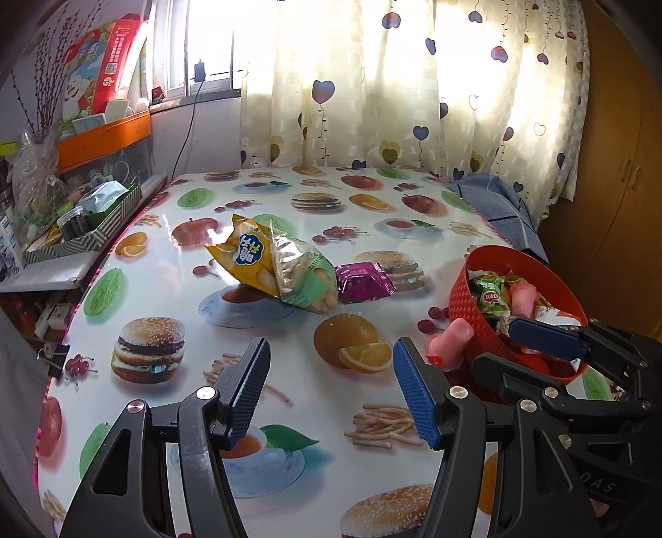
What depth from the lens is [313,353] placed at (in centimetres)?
23.2

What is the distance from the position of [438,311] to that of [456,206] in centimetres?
33.3

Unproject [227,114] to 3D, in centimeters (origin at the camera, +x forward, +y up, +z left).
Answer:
(55.5, 45.1, 28.1)

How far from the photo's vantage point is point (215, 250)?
26.5 cm

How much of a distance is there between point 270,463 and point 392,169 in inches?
27.54

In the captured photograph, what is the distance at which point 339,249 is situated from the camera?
1.162ft

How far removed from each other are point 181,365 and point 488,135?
97.3 cm

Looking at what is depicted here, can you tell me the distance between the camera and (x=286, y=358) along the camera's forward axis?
0.738 ft

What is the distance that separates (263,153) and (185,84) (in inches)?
13.40

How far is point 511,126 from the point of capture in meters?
0.607

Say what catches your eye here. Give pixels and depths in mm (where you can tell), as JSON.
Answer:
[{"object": "worktop", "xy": [174, 290], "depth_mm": 270}, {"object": "purple pack", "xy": [364, 284], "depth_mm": 267}, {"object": "clear-green bag", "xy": [302, 277]}, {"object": "yellow bag", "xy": [244, 253], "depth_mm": 258}]

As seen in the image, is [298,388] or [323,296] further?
[323,296]

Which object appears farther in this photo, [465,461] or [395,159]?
[395,159]

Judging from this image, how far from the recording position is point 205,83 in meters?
0.496

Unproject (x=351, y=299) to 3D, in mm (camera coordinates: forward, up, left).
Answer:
(275, -24, -25)

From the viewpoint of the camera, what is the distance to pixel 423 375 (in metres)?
0.086

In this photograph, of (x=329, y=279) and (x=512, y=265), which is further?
(x=512, y=265)

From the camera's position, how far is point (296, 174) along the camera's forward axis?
56.7 centimetres
